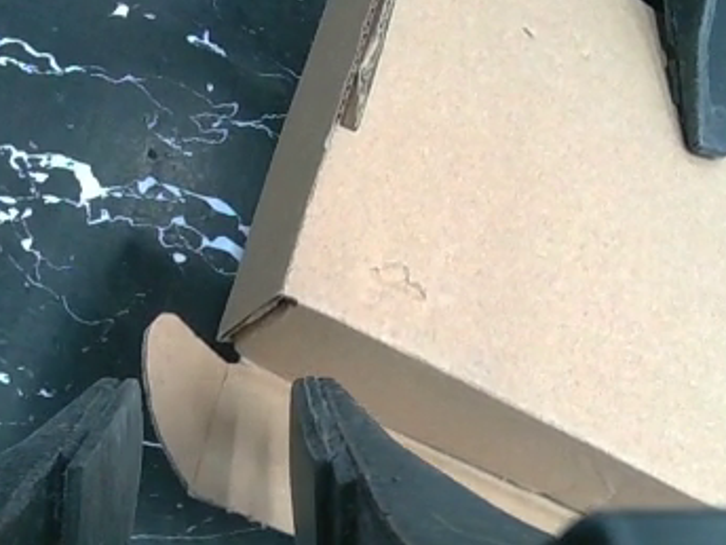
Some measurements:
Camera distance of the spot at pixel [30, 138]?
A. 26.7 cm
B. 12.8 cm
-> A.
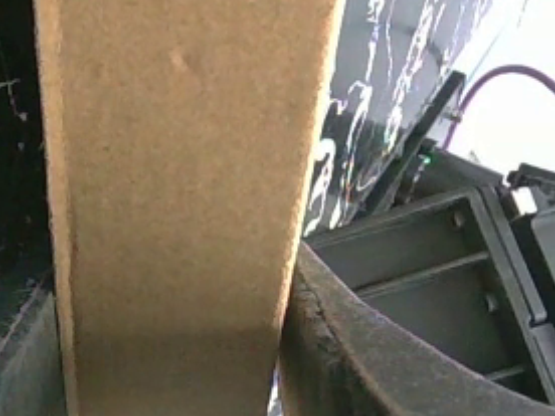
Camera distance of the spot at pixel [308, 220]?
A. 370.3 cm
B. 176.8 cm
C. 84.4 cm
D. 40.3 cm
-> D.
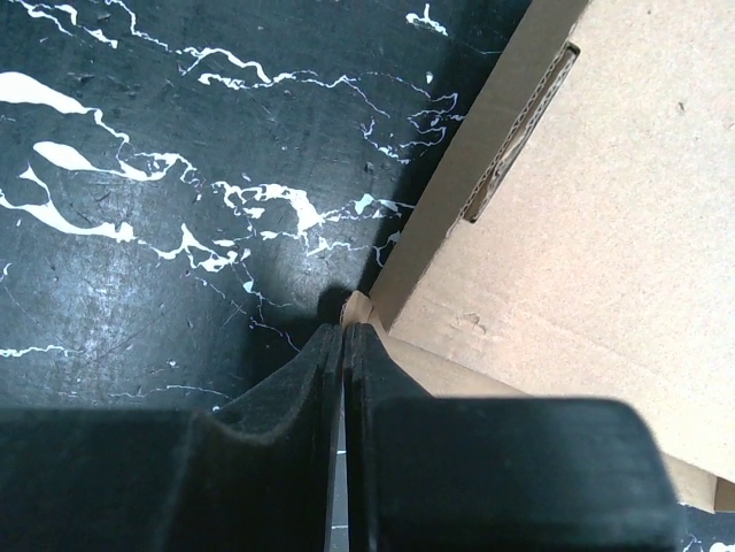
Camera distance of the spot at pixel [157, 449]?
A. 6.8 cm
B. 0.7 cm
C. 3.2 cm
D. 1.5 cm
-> C.
